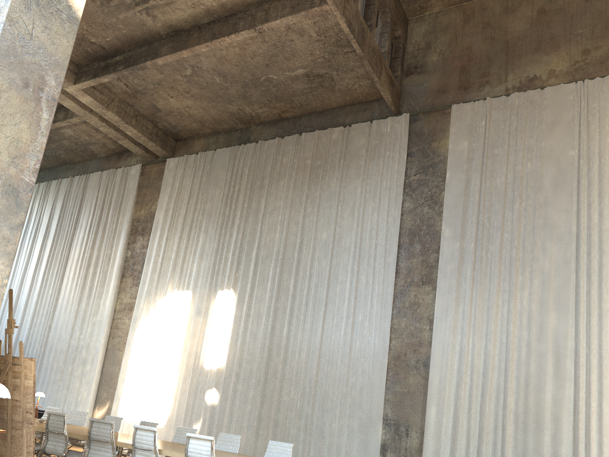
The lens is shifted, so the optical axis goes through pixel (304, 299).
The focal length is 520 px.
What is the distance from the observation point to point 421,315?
35.7 ft

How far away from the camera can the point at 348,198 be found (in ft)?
40.6

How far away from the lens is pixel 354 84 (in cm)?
1254

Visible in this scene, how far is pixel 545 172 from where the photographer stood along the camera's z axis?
10303mm

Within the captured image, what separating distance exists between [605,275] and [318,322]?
573 centimetres

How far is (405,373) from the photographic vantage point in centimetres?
1071

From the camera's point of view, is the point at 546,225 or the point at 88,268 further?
the point at 88,268

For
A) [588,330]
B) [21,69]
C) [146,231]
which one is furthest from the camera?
[146,231]

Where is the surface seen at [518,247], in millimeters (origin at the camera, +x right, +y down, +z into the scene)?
(4141, -1006, 10124)

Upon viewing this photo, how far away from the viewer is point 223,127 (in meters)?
15.2

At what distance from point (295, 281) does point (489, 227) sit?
4504mm

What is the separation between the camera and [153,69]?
12972mm

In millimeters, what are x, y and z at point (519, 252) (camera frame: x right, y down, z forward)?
(4164, -902, 10124)

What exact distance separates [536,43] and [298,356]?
28.1 feet

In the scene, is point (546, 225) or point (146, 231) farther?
point (146, 231)

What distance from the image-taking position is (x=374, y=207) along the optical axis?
39.2 feet

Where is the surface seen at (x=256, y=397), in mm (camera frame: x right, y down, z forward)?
(-1125, 2273, 12129)

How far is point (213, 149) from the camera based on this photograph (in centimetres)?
1538

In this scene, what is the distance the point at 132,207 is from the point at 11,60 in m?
12.3

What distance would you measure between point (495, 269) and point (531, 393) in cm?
244

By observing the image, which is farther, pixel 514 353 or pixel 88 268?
pixel 88 268

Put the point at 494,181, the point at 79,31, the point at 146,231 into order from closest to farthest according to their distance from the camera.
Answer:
the point at 494,181 → the point at 79,31 → the point at 146,231

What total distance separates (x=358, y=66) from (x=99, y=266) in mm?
9710
